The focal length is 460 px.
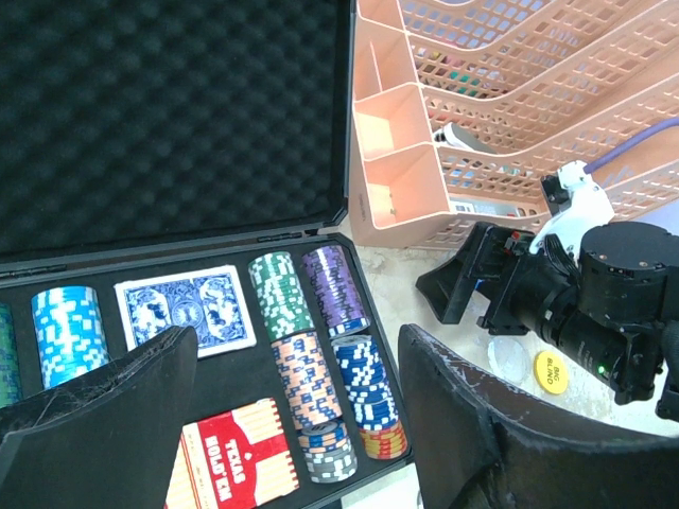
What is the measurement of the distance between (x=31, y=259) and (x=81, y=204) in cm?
5.0

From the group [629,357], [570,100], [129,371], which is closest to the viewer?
[129,371]

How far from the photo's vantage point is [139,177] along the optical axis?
338mm

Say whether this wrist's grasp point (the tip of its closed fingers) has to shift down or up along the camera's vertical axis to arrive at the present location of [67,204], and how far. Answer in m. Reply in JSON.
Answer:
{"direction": "up", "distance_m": 0.062}

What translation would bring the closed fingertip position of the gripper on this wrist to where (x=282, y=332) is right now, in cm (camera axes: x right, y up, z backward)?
(-3.0, -3.4, -20.2)

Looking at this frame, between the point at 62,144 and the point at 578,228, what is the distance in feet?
1.315

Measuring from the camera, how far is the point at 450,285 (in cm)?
44.7

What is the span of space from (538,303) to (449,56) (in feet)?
1.173

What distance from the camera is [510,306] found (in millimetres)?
412

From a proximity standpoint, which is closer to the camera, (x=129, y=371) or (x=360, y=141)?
(x=129, y=371)

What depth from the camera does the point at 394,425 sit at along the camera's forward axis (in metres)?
0.366

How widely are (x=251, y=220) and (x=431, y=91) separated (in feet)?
0.888

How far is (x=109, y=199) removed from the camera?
329 millimetres

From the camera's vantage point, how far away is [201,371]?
12.67 inches

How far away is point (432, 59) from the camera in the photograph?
23.11 inches

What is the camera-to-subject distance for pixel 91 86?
0.304m

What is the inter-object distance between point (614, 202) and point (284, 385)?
0.399 m

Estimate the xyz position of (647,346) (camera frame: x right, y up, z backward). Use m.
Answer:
(0.211, -0.063, -0.319)

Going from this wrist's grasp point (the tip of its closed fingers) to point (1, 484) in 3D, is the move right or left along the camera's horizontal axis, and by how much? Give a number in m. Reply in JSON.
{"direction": "left", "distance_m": 0.028}

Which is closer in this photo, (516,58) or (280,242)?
(280,242)

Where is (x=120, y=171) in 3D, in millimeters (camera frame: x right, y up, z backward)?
(-162, 61, -329)

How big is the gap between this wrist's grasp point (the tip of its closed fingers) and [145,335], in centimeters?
20.3

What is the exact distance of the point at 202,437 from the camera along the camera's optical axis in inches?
11.76

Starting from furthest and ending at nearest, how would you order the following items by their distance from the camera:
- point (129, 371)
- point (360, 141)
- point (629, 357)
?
point (360, 141)
point (629, 357)
point (129, 371)

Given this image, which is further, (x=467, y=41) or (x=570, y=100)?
(x=467, y=41)

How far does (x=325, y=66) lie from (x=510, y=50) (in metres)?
0.321

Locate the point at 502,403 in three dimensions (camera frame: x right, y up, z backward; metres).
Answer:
(0.029, -0.027, -0.083)
